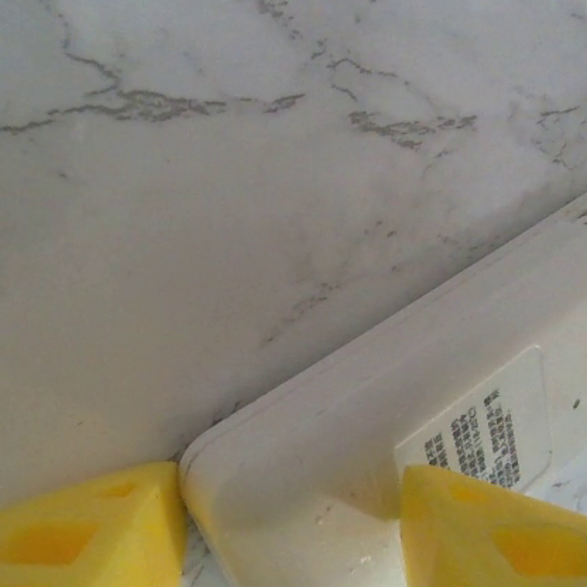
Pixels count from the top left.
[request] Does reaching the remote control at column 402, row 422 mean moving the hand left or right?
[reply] To grasp the remote control at column 402, row 422, the jaws have to slide right.
